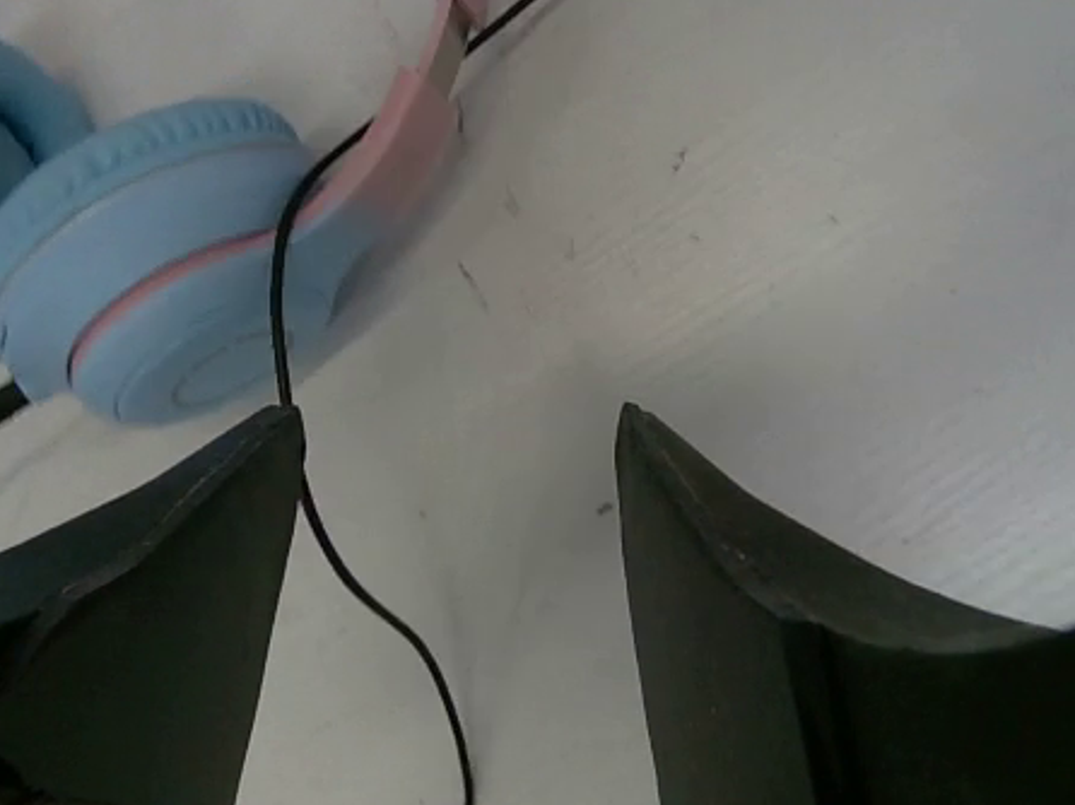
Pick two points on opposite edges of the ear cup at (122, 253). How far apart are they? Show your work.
Actual span ~ 7.8 cm
Opposite edges: (48, 394), (203, 102)
Apparent span = sqrt((203 - 48)**2 + (394 - 102)**2) = 331 px
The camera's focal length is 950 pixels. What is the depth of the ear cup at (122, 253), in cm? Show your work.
Depth = focal length * actual span / apparent span = 950 * 7.8 / 331 = 22.4 cm
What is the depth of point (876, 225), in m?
0.230
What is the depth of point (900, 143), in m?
0.228
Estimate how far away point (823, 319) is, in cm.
23.4
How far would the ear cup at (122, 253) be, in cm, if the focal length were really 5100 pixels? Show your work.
Depth = focal length * actual span / apparent span = 5100 * 7.8 / 331 = 120.2 cm
